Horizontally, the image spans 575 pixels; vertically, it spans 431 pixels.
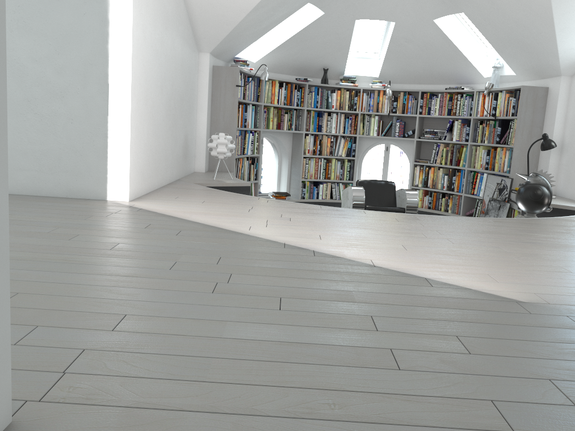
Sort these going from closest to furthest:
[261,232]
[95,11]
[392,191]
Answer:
[261,232] < [95,11] < [392,191]

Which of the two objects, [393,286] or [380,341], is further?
[393,286]

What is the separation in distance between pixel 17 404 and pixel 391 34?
732 cm

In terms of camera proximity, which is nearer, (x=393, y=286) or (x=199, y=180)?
(x=393, y=286)

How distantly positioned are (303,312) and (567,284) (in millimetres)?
1359

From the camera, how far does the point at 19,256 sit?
220 centimetres

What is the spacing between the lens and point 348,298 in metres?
1.93

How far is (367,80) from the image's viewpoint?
27.6 feet

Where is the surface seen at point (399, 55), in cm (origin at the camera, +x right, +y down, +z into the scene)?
(175, -248, 775)

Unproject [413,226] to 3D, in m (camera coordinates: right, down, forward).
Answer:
(0.89, 0.08, 3.54)

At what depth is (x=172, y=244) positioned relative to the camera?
8.48 ft

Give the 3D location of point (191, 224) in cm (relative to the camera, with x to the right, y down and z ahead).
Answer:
(-60, 6, 311)

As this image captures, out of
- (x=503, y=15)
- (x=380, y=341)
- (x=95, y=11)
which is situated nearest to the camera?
(x=380, y=341)

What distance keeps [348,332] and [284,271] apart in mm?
662

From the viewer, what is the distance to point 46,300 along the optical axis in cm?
171

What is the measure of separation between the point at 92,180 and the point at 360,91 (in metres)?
5.44

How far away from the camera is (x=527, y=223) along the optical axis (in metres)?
4.02

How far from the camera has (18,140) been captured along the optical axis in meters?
3.73

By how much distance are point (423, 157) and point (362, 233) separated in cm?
555

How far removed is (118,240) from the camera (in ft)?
8.51

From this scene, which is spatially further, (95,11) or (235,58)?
(235,58)

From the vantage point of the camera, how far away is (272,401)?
118cm

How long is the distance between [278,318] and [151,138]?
3.03 meters
